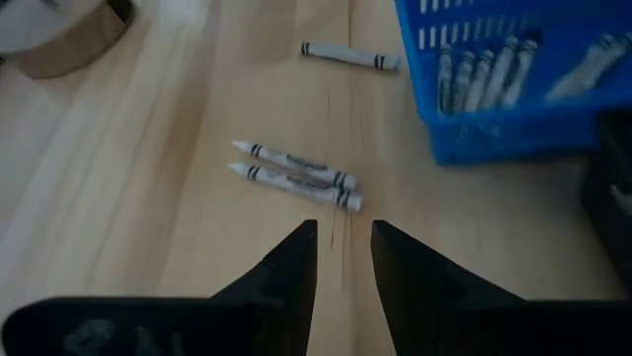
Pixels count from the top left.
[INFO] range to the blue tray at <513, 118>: 13 cm
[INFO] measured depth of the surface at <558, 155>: 17 cm
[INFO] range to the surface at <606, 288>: 14 cm
